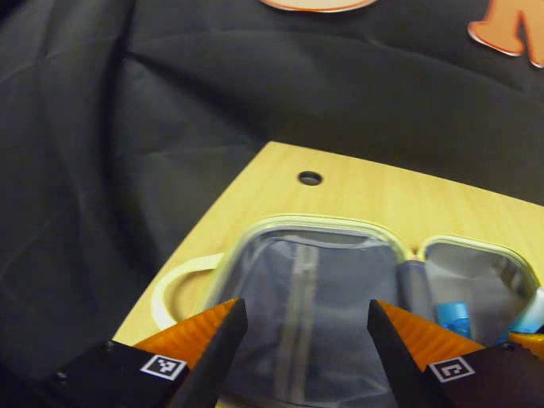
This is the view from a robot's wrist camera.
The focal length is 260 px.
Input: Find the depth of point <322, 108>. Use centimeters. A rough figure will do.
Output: 53 cm
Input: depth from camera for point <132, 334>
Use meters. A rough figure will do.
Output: 0.23 m
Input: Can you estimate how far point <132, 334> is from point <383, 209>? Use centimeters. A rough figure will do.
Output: 49 cm
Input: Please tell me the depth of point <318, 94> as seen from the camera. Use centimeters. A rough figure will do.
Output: 50 cm
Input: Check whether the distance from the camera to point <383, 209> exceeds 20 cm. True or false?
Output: true
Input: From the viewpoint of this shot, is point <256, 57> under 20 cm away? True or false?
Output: false
